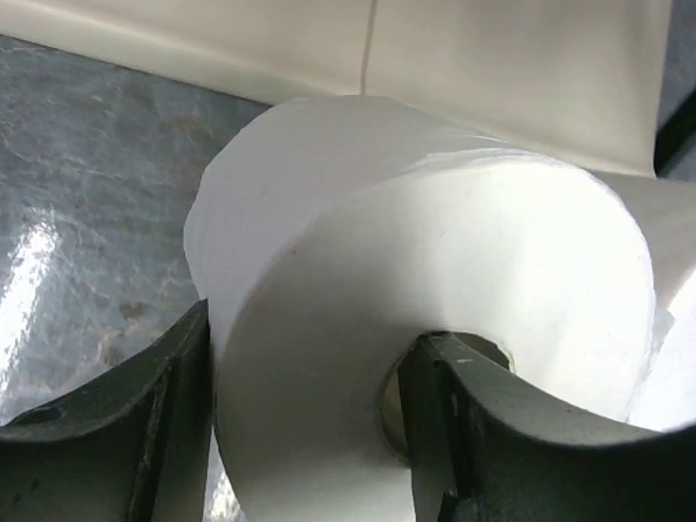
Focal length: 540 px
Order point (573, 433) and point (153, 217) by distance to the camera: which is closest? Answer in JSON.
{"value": "point (573, 433)"}
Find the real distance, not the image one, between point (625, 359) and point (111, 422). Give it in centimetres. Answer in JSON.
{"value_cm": 12.0}
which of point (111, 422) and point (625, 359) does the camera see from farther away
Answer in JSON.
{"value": "point (625, 359)"}
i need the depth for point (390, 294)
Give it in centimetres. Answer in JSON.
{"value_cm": 10.8}
